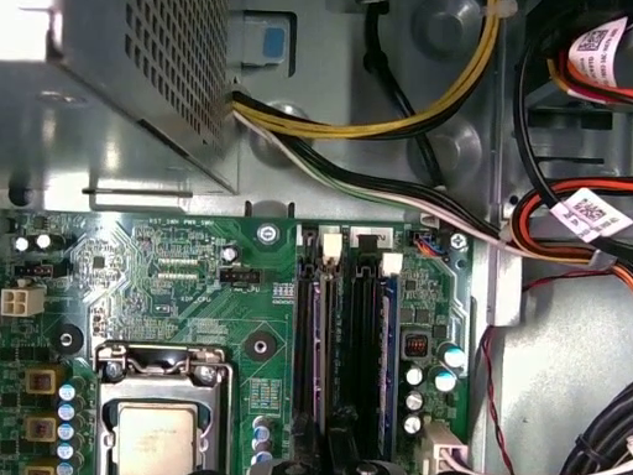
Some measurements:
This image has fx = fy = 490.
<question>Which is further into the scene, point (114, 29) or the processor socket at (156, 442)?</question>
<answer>The processor socket at (156, 442) lies farther out.</answer>
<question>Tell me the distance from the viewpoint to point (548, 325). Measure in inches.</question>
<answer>It's about 8 in away.</answer>
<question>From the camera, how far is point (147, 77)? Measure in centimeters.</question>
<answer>About 8 cm.</answer>
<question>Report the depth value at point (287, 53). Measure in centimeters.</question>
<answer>It's about 20 cm away.</answer>
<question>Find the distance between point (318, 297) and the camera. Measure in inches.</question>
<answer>Roughly 7 in.</answer>
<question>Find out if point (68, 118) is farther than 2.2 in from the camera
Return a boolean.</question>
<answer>True</answer>
